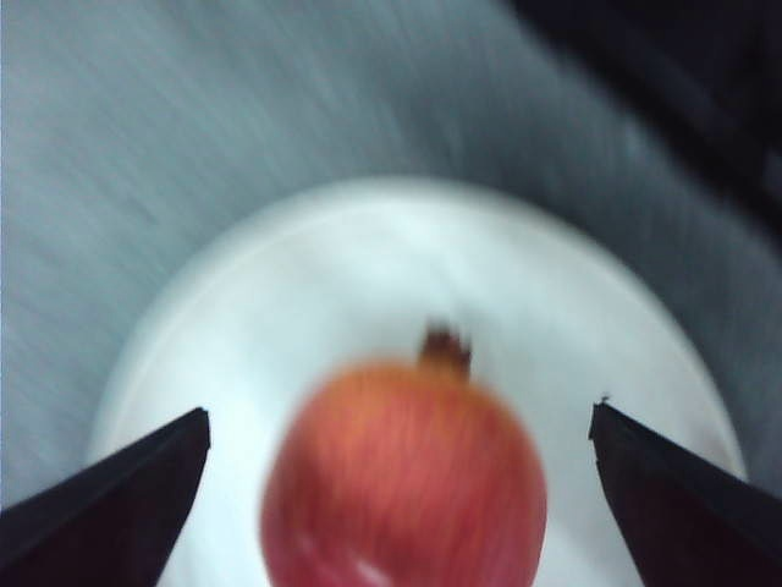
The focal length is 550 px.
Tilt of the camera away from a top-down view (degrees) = 10°
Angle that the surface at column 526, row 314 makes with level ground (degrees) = 4°
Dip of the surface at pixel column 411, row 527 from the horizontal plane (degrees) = 1°
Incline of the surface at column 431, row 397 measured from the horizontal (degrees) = 41°
